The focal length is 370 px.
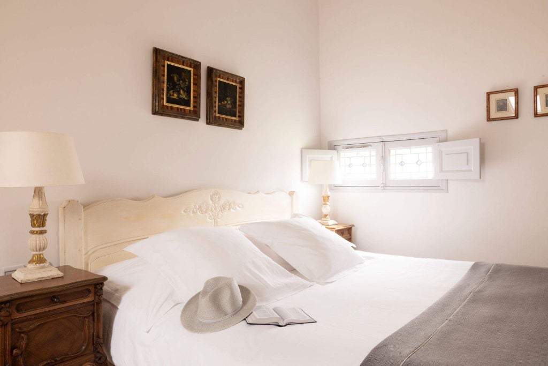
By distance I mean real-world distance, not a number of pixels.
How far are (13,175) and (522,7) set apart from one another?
3.76 meters

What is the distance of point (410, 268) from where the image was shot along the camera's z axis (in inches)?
98.4

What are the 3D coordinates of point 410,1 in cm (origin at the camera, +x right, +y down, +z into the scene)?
(134, -178, 360)

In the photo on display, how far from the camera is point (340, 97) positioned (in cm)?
407

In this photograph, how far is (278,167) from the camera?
11.7ft

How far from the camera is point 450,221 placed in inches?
133

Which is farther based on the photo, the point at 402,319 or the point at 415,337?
the point at 402,319

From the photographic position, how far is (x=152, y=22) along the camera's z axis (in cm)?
249

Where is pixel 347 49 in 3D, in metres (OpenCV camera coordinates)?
(0.80, -1.45, 4.00)

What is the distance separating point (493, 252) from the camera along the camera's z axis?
3.17m

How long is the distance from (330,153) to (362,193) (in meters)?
0.54

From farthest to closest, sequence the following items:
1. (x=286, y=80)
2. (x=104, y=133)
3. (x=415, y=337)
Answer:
(x=286, y=80), (x=104, y=133), (x=415, y=337)

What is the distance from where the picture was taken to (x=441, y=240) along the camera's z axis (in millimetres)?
3420

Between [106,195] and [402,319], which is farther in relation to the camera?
[106,195]

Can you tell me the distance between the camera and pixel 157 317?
165 centimetres

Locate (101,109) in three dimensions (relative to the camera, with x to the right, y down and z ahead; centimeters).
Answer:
(-104, -45, 222)

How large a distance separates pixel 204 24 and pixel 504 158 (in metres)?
2.69

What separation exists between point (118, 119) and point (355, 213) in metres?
2.60

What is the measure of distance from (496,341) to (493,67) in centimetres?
264

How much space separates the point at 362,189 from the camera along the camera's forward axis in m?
3.93

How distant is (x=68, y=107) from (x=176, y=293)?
1.22 m

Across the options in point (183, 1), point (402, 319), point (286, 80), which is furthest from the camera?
point (286, 80)

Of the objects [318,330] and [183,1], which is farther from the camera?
[183,1]
